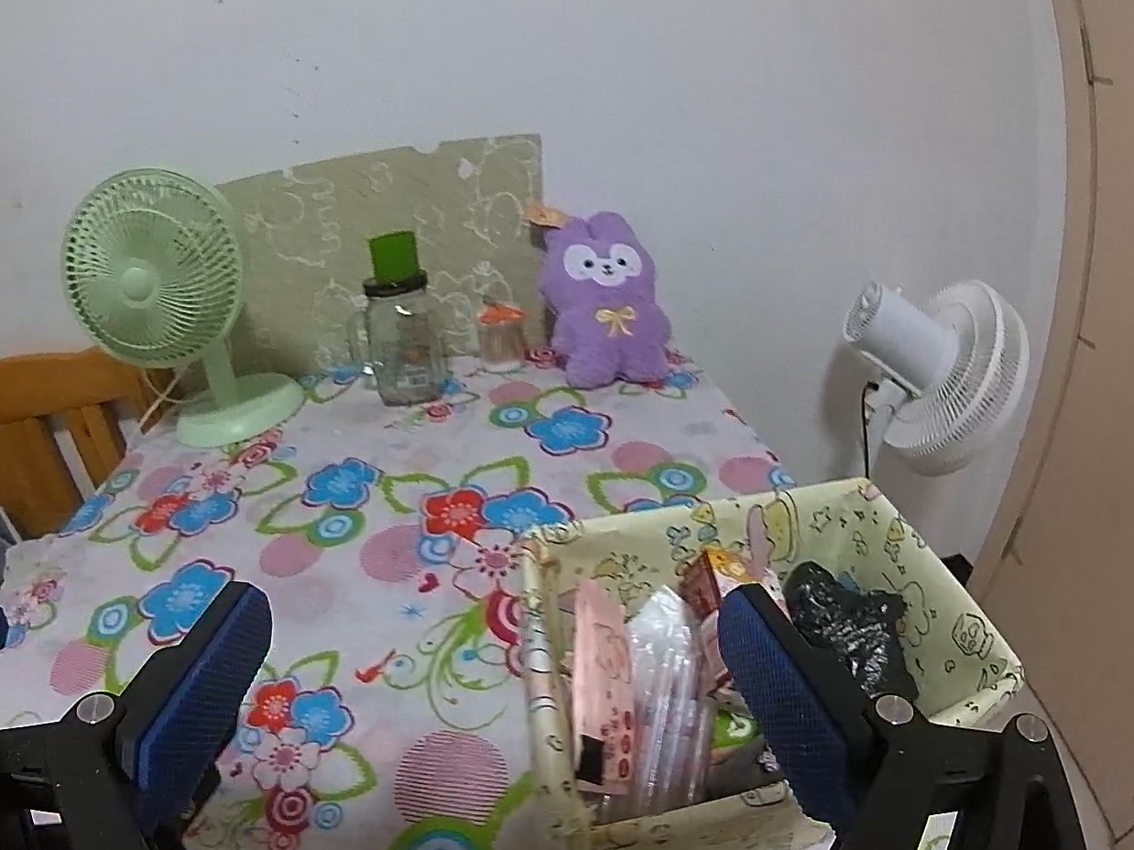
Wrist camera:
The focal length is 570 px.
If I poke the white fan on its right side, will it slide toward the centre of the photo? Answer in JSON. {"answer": "yes"}
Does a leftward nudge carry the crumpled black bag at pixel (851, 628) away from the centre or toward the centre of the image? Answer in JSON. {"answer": "toward the centre"}
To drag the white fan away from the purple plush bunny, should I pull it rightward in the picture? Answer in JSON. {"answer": "yes"}
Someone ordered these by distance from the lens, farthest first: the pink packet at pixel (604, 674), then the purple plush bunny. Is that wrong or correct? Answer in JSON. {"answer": "wrong"}
